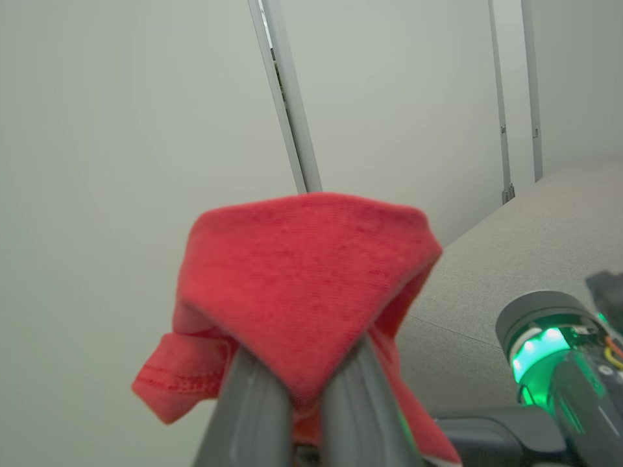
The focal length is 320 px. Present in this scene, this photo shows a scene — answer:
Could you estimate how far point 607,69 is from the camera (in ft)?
3.261

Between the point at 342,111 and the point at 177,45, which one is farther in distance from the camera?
the point at 342,111

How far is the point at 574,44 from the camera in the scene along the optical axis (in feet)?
3.429

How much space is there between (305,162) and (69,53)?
19.27 inches

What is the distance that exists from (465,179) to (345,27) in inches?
29.94

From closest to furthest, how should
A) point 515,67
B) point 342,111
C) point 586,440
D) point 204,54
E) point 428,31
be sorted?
point 586,440 < point 204,54 < point 342,111 < point 428,31 < point 515,67

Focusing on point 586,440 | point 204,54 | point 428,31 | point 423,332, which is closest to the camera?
point 586,440

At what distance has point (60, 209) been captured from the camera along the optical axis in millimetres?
495

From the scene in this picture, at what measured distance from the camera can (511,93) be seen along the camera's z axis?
129.8 centimetres

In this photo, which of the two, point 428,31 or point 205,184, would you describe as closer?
point 205,184

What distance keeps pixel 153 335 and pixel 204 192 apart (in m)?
0.292

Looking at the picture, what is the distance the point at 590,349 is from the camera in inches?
4.33

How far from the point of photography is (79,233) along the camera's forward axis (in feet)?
1.689

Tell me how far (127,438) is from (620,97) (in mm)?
1671

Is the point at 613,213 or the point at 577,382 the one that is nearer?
the point at 577,382

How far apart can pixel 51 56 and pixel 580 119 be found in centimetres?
157.3

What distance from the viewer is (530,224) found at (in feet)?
2.265

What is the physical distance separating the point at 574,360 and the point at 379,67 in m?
0.934

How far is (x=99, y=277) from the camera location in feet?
1.773

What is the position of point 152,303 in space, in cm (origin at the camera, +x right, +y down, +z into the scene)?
(-30.0, 13.2, 59.8)

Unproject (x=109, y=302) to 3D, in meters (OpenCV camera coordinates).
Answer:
(-0.355, 0.122, 0.553)

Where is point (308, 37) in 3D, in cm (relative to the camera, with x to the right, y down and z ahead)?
(-0.6, -46.6, 72.9)

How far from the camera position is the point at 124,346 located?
1.889ft
